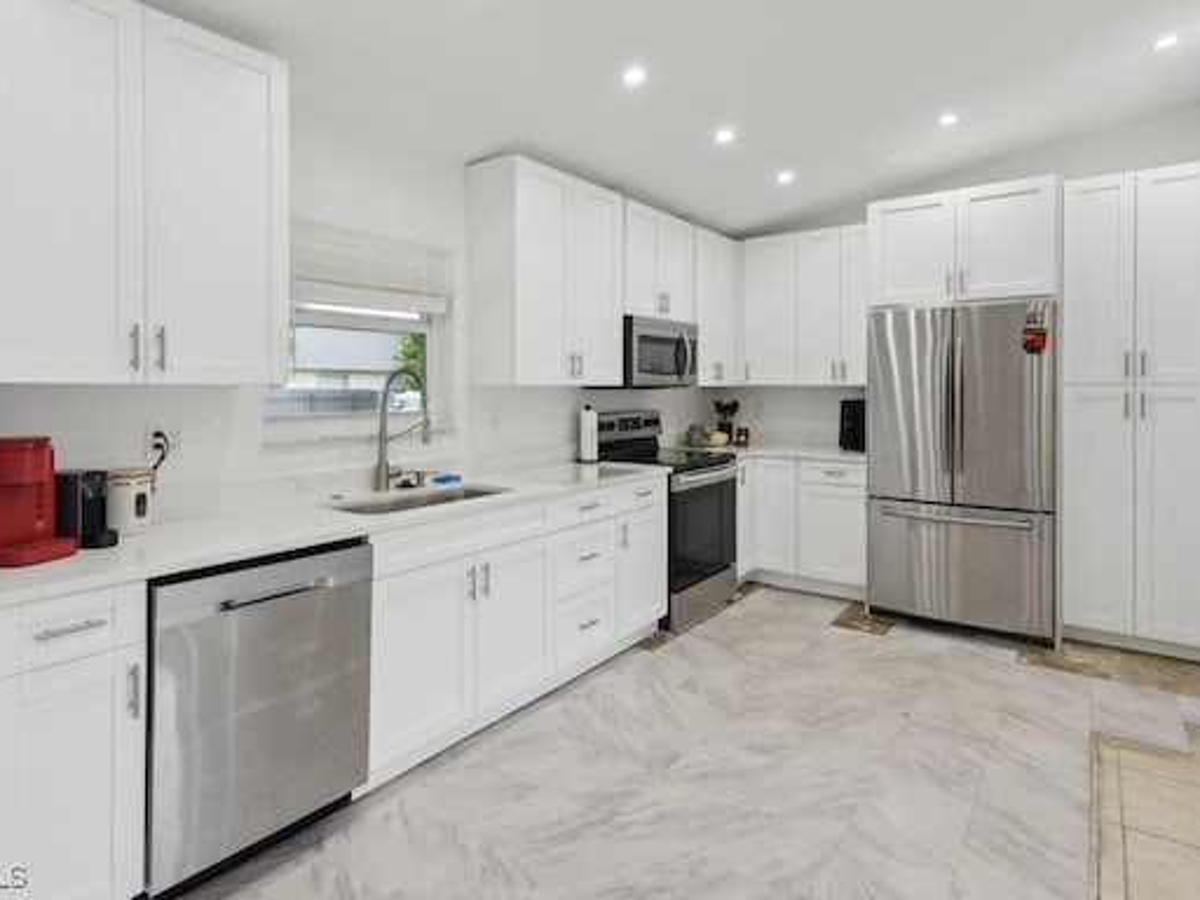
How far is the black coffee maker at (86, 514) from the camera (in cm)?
193.5
